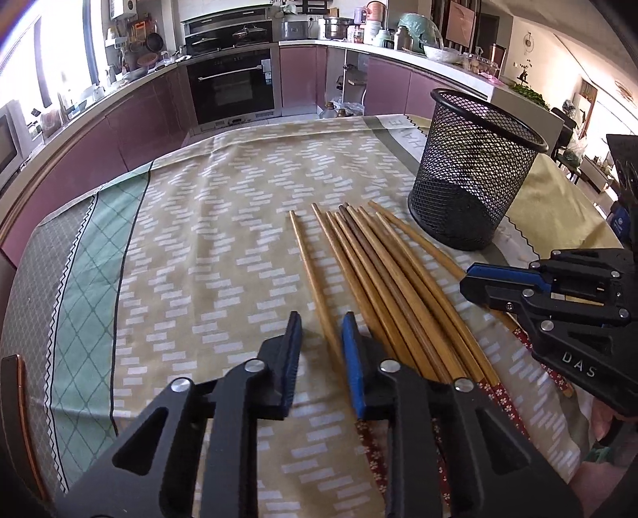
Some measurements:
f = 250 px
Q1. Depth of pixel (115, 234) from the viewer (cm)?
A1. Roughly 16.7 cm from the viewpoint.

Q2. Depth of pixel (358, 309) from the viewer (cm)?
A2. Roughly 13.6 cm from the viewpoint.

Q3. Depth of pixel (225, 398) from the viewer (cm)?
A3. Roughly 6.1 cm from the viewpoint.

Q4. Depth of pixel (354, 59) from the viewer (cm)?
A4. Roughly 120.2 cm from the viewpoint.

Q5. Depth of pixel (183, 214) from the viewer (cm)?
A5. Roughly 18.1 cm from the viewpoint.

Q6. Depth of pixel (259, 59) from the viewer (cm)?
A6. Roughly 156.6 cm from the viewpoint.

